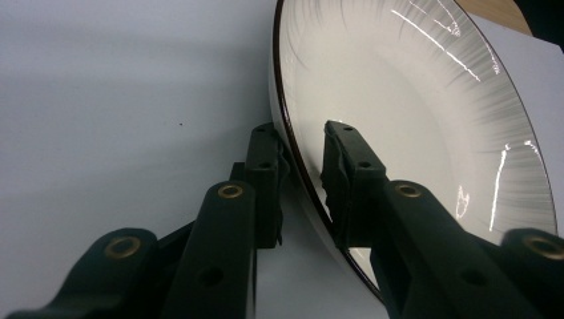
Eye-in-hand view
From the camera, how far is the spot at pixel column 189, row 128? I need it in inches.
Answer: 3.9 inches
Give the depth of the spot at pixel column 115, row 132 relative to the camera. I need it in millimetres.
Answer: 85 millimetres
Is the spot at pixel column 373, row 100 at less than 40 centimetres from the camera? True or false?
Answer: true
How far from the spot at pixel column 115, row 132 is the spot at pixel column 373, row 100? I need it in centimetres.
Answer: 12.3 centimetres
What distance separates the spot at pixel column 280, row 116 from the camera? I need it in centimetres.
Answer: 8.7 centimetres
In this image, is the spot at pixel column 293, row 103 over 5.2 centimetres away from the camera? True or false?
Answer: true
